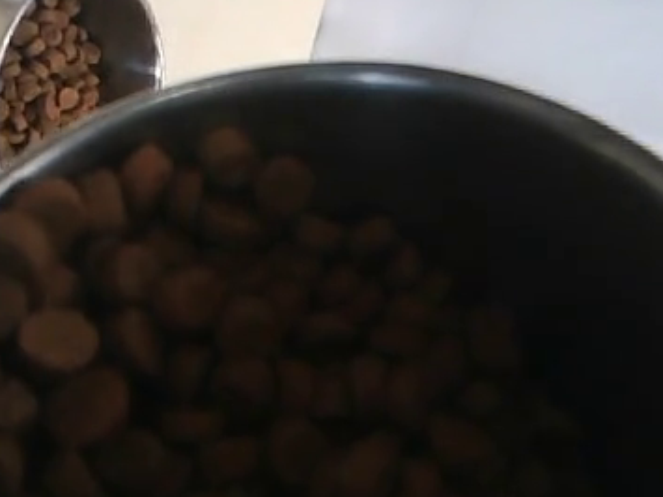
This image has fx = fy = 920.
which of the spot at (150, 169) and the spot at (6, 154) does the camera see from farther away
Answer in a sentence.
The spot at (6, 154) is further away.
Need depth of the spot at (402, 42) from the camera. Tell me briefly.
Roughly 605 millimeters.
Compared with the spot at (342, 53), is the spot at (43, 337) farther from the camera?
no
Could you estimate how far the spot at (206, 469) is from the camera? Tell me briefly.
About 99 millimeters from the camera.
